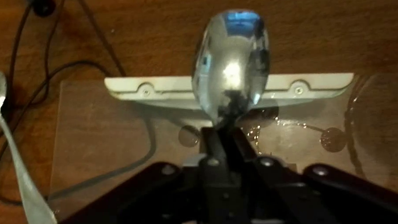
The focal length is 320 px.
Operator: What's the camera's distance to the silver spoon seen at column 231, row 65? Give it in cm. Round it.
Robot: I'd estimate 15 centimetres.
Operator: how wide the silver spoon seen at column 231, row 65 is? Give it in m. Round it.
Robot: Roughly 0.04 metres.
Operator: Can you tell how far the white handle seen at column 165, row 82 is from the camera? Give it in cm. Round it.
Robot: Around 27 centimetres.
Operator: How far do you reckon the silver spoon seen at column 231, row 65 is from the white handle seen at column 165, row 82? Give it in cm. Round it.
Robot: 12 centimetres
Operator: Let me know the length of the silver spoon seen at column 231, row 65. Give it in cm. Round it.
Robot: Roughly 6 centimetres at its longest.
